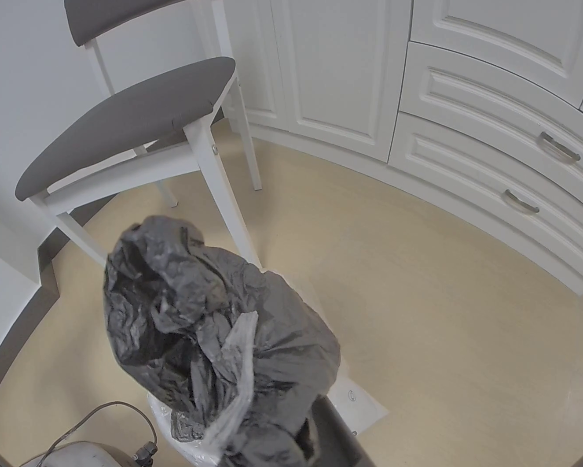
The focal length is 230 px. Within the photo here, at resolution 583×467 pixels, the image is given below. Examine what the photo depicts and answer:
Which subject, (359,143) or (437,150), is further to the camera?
(359,143)

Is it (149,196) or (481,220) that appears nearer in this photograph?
(481,220)

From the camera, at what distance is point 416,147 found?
1.948ft

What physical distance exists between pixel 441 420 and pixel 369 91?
806 millimetres

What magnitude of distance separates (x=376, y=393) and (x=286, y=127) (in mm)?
904

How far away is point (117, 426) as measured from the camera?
35.0 cm

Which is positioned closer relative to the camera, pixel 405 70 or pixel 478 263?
pixel 405 70

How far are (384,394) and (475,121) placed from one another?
2.118 ft

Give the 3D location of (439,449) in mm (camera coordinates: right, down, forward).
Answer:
(302, 415, 280)

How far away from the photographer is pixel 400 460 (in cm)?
28.3

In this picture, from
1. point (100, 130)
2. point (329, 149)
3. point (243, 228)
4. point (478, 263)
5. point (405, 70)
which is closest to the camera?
point (100, 130)

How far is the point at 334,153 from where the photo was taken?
2.699ft

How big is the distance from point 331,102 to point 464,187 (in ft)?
1.53

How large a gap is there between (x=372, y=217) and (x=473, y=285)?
0.34 m

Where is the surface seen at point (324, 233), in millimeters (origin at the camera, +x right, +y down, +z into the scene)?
(95, 0, 648)

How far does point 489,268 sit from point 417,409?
43.4 cm

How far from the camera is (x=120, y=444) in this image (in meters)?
0.32

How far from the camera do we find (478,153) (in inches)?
18.54

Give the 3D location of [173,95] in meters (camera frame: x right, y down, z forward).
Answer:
(-0.157, -0.191, 0.269)

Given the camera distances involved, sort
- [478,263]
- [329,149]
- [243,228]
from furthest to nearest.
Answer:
[329,149] → [478,263] → [243,228]

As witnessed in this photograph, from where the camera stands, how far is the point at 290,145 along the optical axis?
3.073 feet

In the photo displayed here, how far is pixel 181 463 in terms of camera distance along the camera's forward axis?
0.31 metres

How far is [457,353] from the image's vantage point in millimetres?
398
